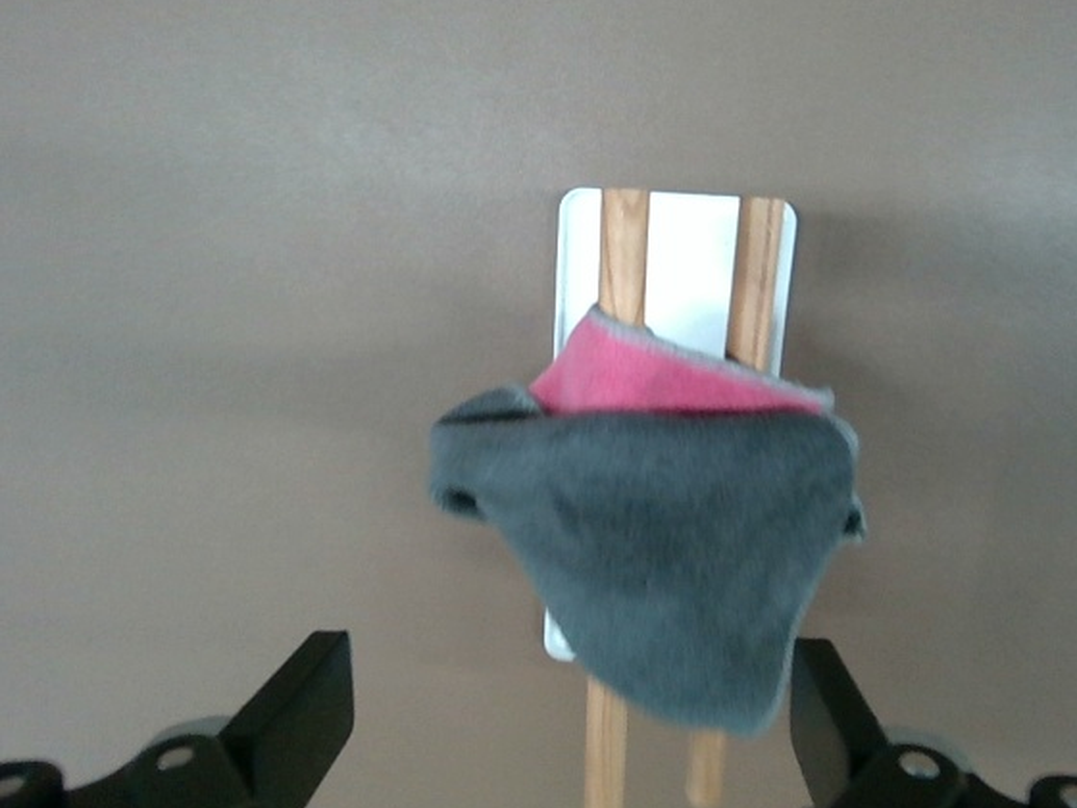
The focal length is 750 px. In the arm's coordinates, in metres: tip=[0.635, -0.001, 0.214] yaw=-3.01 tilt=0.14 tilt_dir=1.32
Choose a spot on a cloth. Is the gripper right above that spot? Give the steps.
Cloth: pixel (677, 528)
Spot straight below the gripper: (599, 551)
Gap right in the picture ≈ 0.024 m
Gap up in the picture ≈ 0.008 m
Picture right, in the arm's axes = (cos(yaw), sin(yaw)) = (cos(-3.01), sin(-3.01)) = (-0.991, -0.131)
Picture up, in the arm's axes = (-sin(yaw), cos(yaw)) = (0.131, -0.991)
Move = gap right × picture right + gap up × picture up = 0.024 × (-0.991, -0.131) + 0.008 × (0.131, -0.991) = (-0.023, -0.011) m
Goal = tip + move = (0.635, -0.001) + (-0.023, -0.011) = (0.612, -0.012) m
Length of the move = √((-0.023)² + (-0.011)²) = 0.025 m
Lined up (within 0.02 m)? 0.025 ≥ 0.02, so no
